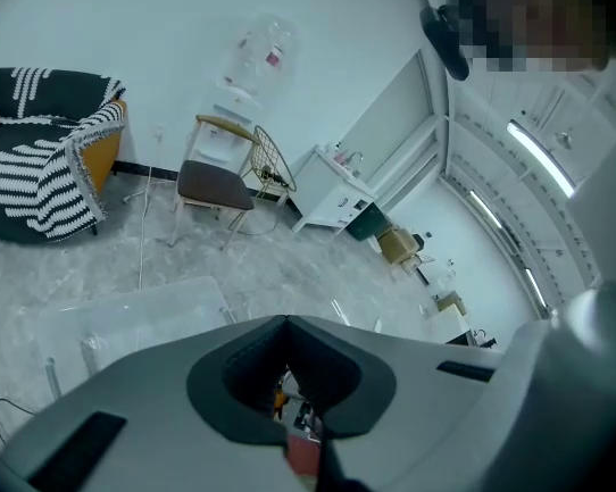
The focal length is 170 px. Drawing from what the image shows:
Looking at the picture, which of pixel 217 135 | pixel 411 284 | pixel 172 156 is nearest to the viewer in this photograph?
pixel 217 135

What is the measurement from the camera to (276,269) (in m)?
1.308

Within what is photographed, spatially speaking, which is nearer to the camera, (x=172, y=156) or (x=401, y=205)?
(x=172, y=156)

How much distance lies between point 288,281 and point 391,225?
3.159 m

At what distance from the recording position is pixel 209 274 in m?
0.904

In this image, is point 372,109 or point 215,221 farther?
point 372,109

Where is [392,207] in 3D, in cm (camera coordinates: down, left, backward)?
(-106.1, -242.4, -460.2)

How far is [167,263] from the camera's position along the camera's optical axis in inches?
29.72

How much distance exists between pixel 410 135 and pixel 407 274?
3227mm

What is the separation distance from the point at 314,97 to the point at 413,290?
4.088 metres

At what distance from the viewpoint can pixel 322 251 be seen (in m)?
1.970

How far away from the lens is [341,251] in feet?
7.600

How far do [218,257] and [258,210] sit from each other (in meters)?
0.771

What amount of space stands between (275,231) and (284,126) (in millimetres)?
954

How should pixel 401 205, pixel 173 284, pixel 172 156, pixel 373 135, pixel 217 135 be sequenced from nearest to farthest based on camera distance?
pixel 173 284, pixel 217 135, pixel 172 156, pixel 373 135, pixel 401 205

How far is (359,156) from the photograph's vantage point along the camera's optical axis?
1.886 metres

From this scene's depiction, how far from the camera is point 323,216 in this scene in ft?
6.156

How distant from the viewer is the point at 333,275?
179.8 cm

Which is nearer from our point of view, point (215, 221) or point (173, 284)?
point (173, 284)

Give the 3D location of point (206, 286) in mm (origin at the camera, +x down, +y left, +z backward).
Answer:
(168, 394, -598)

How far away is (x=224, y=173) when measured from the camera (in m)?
0.890

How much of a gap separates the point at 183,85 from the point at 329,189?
4.585ft

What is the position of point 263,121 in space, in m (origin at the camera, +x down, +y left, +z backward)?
(-0.970, 0.331, -1.096)
